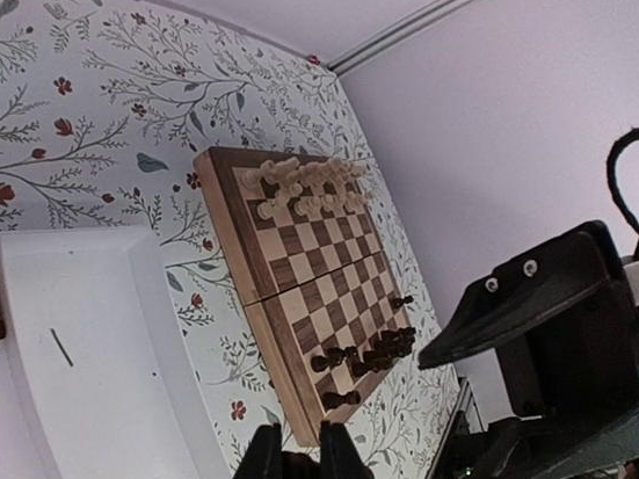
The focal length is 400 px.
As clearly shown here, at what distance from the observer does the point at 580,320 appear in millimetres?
135

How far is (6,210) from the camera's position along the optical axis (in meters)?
0.189

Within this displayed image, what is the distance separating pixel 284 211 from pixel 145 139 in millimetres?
154

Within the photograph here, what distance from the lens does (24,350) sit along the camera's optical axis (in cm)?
17.3

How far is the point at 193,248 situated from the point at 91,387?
0.472ft

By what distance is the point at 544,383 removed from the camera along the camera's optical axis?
152 millimetres

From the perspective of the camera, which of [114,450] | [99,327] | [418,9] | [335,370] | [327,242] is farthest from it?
[418,9]

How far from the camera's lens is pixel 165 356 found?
24.1cm

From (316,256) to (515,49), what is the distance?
1.959 ft

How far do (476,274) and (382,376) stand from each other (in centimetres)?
40.2

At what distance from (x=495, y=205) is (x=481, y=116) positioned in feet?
0.576

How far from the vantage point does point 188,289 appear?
0.294 m

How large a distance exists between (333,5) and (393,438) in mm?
662

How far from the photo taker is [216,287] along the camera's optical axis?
0.319m

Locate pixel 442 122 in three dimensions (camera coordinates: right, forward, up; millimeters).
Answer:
(247, 742, 232)

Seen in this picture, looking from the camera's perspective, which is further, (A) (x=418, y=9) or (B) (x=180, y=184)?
(A) (x=418, y=9)

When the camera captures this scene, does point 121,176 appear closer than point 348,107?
Yes

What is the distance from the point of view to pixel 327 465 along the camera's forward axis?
0.237 feet

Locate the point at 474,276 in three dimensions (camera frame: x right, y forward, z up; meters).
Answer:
(0.313, 0.755, -0.074)

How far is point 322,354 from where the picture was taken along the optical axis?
36.5 centimetres

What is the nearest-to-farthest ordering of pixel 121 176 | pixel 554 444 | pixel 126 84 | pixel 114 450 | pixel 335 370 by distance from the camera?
1. pixel 554 444
2. pixel 114 450
3. pixel 121 176
4. pixel 126 84
5. pixel 335 370

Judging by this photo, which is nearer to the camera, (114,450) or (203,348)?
(114,450)

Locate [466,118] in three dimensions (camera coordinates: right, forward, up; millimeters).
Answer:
(291, 718, 235)
